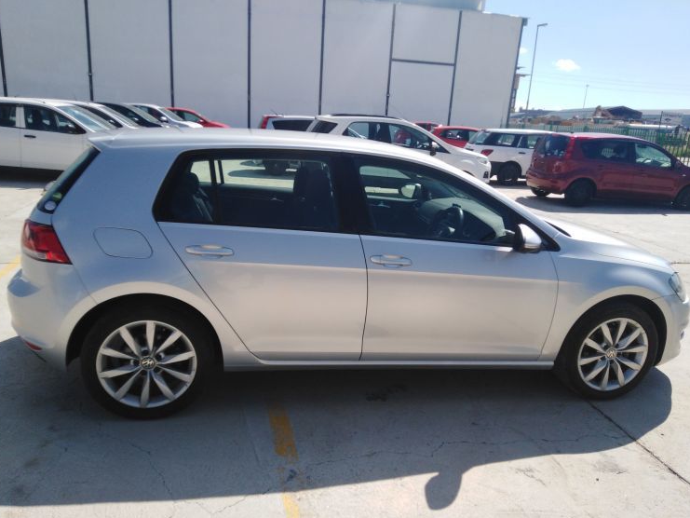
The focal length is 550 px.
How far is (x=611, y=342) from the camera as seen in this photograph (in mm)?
3727

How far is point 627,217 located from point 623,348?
9.54 metres

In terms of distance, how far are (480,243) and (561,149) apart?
10.8 m

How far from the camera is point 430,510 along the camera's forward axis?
106 inches

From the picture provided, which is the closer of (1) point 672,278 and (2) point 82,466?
(2) point 82,466

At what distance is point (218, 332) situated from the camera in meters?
3.20

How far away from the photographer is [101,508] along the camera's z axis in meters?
2.55

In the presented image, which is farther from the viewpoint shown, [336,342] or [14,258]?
[14,258]

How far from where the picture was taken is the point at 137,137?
132 inches

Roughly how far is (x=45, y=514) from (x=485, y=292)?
2.59 m

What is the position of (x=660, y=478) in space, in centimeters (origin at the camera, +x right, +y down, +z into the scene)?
(174, 121, 305)

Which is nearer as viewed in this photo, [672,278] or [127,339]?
[127,339]

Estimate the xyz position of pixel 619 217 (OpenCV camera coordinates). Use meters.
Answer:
(5.99, -0.90, 12.07)

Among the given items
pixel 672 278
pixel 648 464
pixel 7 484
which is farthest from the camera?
pixel 672 278

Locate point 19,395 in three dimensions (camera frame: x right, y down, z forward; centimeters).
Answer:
(-204, 86, 345)

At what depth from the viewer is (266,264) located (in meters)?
3.13

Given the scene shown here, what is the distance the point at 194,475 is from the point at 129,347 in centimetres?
81

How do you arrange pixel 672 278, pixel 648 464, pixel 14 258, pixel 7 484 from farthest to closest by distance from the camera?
pixel 14 258, pixel 672 278, pixel 648 464, pixel 7 484

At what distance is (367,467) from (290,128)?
11.4 meters

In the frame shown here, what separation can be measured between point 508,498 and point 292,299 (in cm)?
155

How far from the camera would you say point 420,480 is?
2.90 metres

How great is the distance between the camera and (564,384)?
12.6ft

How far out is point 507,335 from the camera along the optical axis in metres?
3.53
